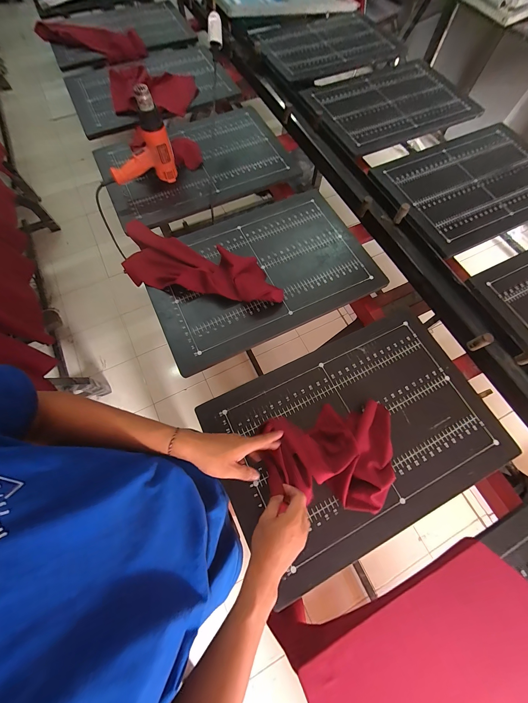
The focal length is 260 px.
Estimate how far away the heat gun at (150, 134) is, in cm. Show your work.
Edges: (140, 83), (143, 175)
Physical span ≈ 25.4 cm
Span in pixels = sqrt((143 - 140)^2 + (175 - 83)^2) = 92 px
Depth = focal length * physical span / span in pixels = 260 * 25.4 / 92 = 71.8 cm
